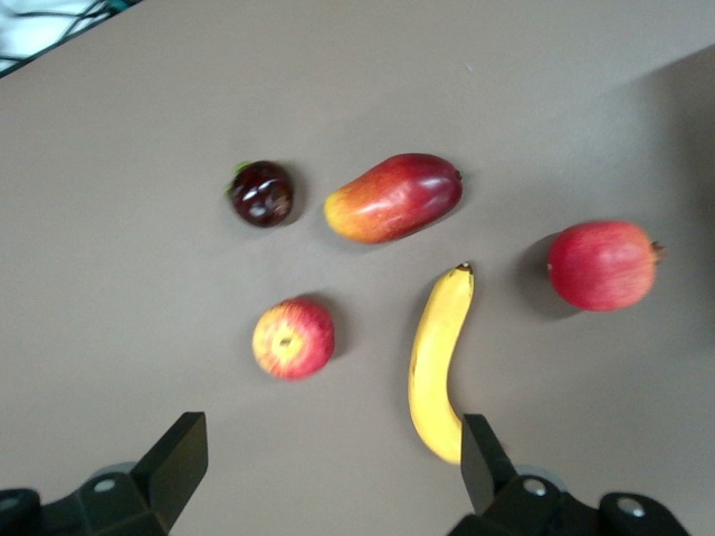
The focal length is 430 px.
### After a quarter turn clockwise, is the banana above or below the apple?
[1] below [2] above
[1]

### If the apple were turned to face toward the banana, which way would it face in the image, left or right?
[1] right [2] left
[1]

